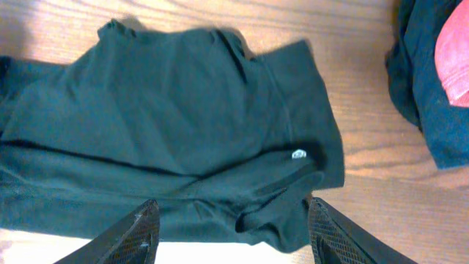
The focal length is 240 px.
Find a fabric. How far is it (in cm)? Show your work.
Position in the image: (169, 118)
Opposite edges: (163, 240), (178, 32)
Size in the image = √((178 − 163)² + (240 − 32)²) = 209 px
Actual size ≈ 31.4 cm
Depth = focal length × actual size ÷ size in the image = 240 × 31.4 ÷ 209 = 36.1 cm
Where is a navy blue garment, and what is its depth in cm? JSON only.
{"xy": [429, 96], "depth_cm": 25.6}
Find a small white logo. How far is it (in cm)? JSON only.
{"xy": [298, 155], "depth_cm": 29.9}
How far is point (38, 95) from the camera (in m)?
0.395
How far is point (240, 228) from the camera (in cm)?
31.2
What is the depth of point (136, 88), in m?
0.366
